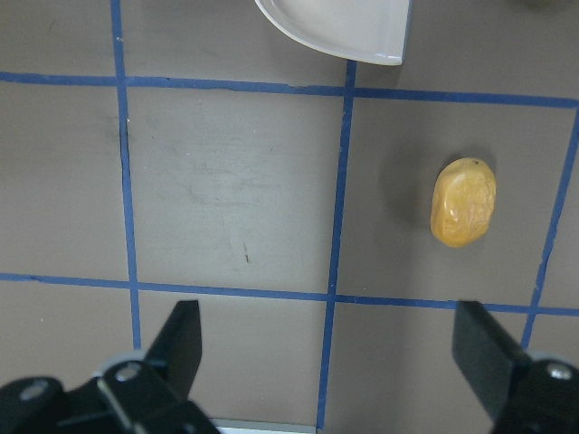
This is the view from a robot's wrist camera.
The camera depth at pixel (189, 117) is 43.6 centimeters.
The distance of pixel (189, 117) from pixel (425, 378) is about 40.4 centimeters.
The estimated depth of pixel (538, 417) from the camera is 8.8 centimeters.
The picture puts pixel (239, 123) at a depth of 43.8 centimeters.
The nearer to the camera, of pixel (135, 89) and pixel (425, 378), is pixel (135, 89).
